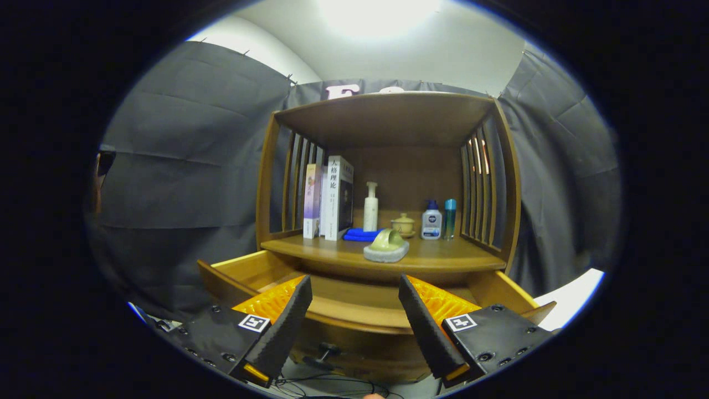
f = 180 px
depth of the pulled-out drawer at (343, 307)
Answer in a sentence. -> The pulled-out drawer at (343, 307) appears at a camera distance of 11.9 inches.
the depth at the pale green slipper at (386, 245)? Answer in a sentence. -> The camera is separated from the pale green slipper at (386, 245) by 12.5 inches.
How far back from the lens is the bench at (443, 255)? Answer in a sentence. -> The distance between the camera and the bench at (443, 255) comes out to 13.8 inches.
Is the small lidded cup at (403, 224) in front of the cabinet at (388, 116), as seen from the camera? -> No
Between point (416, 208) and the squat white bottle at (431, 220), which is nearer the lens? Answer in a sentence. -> For the squat white bottle at (431, 220) versus point (416, 208), closer to the camera is the squat white bottle at (431, 220).
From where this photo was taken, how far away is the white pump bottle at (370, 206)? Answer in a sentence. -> The z-distance from the camera to the white pump bottle at (370, 206) is 22.1 inches.
